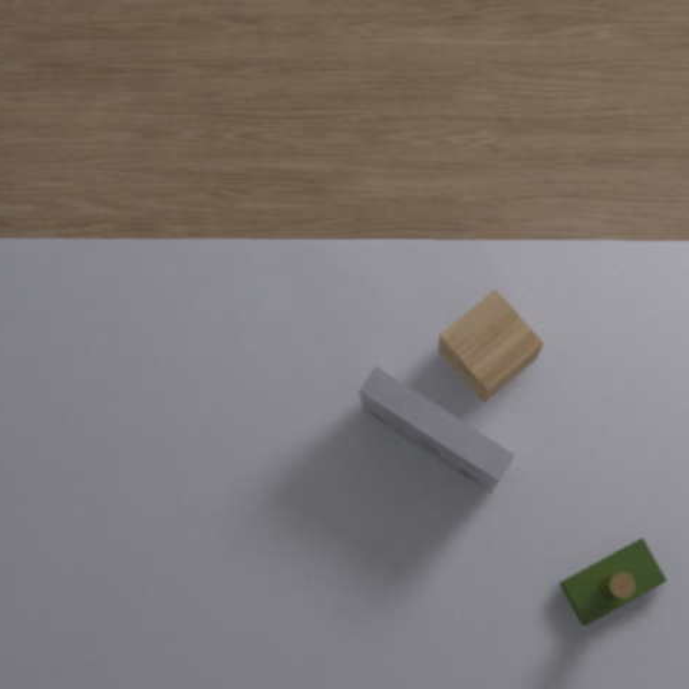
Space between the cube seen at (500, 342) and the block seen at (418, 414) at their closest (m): 0.035 meters
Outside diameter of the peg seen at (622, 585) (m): 0.018 meters
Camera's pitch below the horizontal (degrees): 76°
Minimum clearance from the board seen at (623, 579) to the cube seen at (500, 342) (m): 0.149 meters
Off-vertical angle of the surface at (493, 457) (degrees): 90°
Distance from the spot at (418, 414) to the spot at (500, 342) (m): 0.089 meters
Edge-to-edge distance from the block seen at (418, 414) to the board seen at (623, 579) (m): 0.085 meters
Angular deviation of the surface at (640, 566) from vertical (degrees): 90°
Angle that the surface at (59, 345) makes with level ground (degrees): 0°
